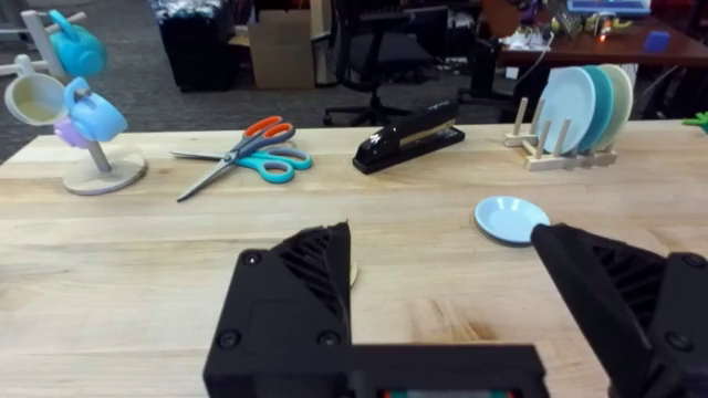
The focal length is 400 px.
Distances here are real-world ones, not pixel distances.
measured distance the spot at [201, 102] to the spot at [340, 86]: 1.0 meters
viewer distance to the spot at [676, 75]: 2.1 meters
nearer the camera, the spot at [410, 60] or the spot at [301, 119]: The spot at [410, 60]
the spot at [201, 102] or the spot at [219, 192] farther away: The spot at [201, 102]
